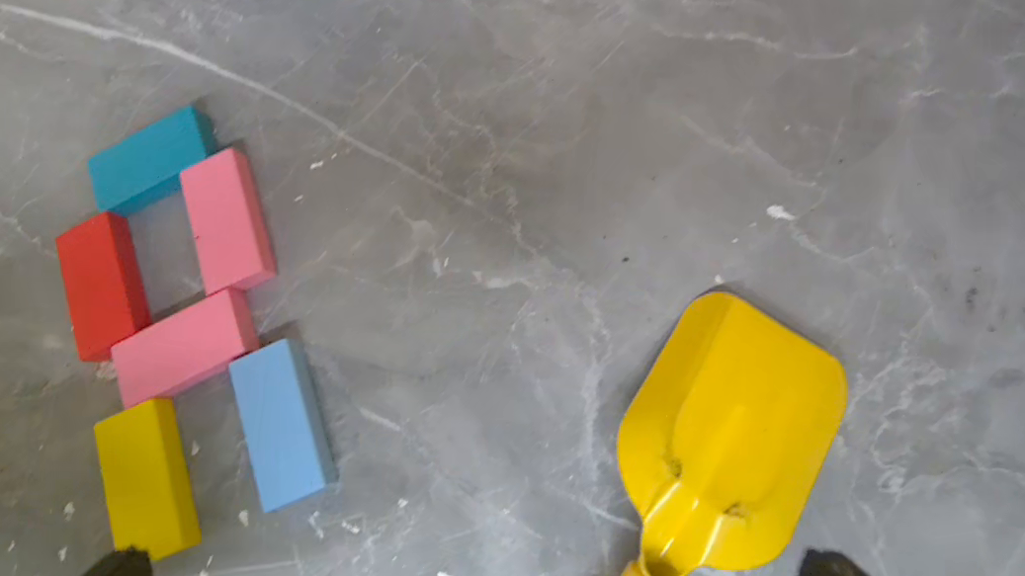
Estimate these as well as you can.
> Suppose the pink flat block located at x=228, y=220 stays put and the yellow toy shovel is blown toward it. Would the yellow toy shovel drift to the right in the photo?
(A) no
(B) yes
A
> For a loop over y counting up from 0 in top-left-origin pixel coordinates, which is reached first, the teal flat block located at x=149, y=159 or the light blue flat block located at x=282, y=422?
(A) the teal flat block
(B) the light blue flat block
A
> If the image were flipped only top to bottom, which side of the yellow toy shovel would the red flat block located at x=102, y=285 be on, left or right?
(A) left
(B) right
A
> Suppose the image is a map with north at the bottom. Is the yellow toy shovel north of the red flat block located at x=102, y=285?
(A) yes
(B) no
A
